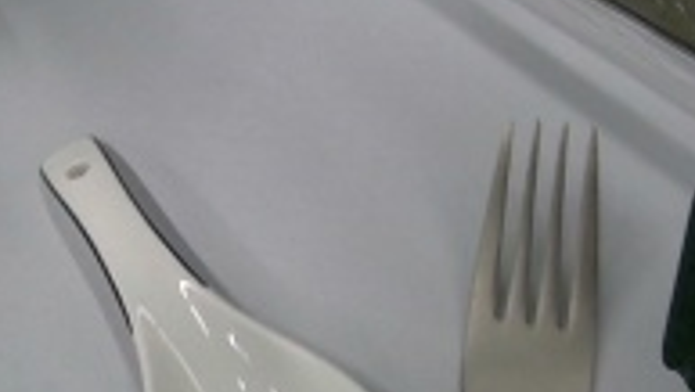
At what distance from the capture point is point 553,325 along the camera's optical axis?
0.536ft

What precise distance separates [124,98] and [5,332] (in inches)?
2.90

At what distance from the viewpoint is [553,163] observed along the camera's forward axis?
0.613 feet

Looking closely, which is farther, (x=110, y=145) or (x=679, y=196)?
(x=110, y=145)

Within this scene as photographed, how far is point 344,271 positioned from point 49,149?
0.093m

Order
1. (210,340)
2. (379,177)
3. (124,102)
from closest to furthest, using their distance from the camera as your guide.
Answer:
(210,340) < (379,177) < (124,102)

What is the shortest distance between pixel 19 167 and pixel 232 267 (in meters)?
0.073

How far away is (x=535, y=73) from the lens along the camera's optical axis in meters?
0.202

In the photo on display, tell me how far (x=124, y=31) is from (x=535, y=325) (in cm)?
14.7

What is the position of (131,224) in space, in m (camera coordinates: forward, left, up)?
(0.175, 0.049, -0.007)

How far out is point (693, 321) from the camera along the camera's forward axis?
3.50 inches

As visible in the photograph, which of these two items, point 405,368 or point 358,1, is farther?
point 358,1

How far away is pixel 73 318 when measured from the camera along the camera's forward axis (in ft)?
0.585

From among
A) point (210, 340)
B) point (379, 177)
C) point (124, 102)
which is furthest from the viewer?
point (124, 102)

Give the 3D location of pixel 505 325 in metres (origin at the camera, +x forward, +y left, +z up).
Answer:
(0.165, -0.031, -0.026)

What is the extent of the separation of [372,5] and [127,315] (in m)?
0.114

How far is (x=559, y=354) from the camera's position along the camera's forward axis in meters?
0.160

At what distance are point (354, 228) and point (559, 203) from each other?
0.045m

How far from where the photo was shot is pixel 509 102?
19.8 centimetres

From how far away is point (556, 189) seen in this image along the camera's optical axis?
0.599 ft

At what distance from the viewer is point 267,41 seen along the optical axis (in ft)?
0.728

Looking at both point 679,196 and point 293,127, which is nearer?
point 679,196

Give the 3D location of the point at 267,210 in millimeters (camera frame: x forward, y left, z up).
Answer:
(189, 20, -3)
